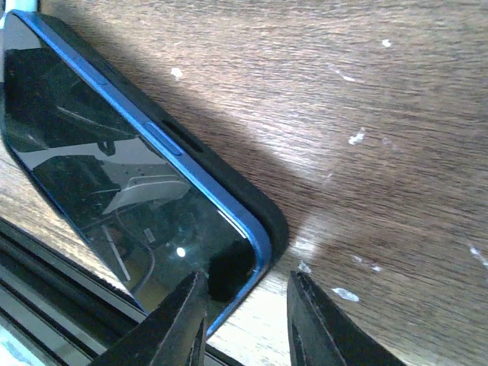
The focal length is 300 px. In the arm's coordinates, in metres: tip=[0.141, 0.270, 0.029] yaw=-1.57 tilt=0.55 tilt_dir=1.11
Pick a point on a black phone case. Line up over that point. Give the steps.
Black phone case: pixel (264, 210)
Going straight down, the gripper lands at: (247, 290)
Offset right in the image ≈ 0.002 m
Offset up in the image ≈ 0.025 m
Image right, in the arm's axes = (cos(yaw), sin(yaw)) = (cos(-1.57), sin(-1.57)) = (0.001, -1.000)
Image up, in the arm's axes = (-sin(yaw), cos(yaw)) = (1.000, 0.001)
Move = offset right × image right + offset up × image up = 0.002 × (0.001, -1.000) + 0.025 × (1.000, 0.001) = (0.025, -0.002) m
New position = tip + move = (0.141, 0.270) + (0.025, -0.002) = (0.166, 0.268) m
Distance to move = √(0.025² + (-0.002)²) = 0.025 m
Lined up to begin with (within 0.02 m)? 0.025 ≥ 0.02, so no
